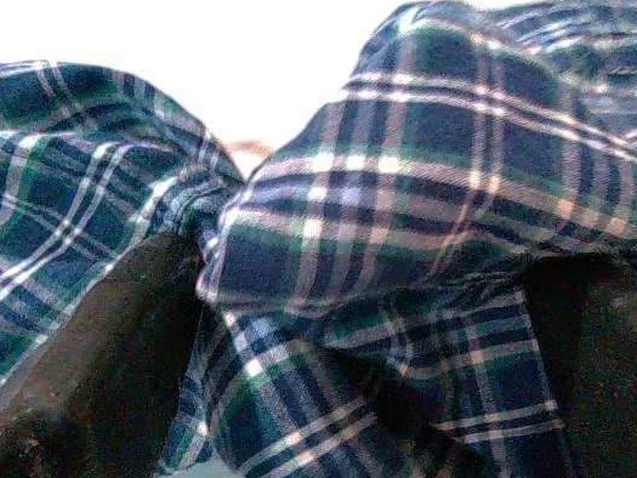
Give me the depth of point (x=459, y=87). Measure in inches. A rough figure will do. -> 3 inches
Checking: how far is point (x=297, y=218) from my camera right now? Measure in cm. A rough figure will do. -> 6 centimetres
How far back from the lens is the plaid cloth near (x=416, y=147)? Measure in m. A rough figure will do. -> 0.06 metres
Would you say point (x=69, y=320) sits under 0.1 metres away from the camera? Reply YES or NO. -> YES
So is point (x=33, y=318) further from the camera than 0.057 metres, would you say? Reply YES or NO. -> YES
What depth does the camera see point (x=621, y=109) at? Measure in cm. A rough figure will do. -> 12 centimetres
